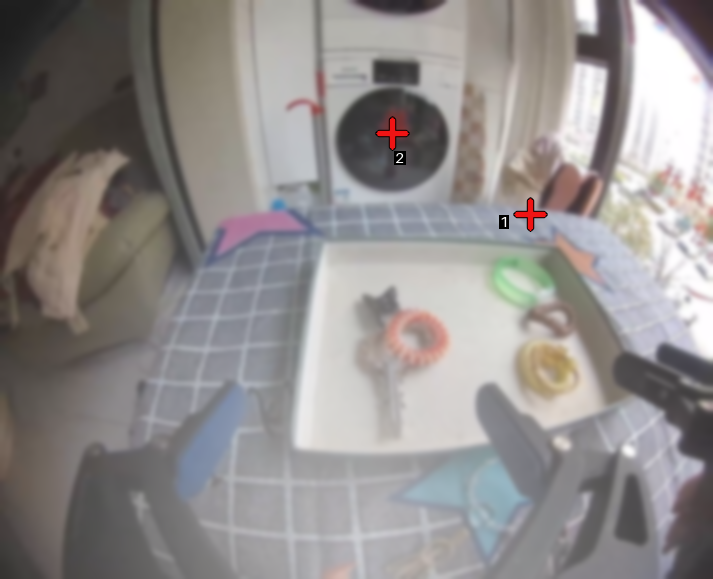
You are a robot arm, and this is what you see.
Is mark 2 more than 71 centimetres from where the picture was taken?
yes
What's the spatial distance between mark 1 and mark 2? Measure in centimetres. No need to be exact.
83
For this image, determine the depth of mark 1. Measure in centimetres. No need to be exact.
40
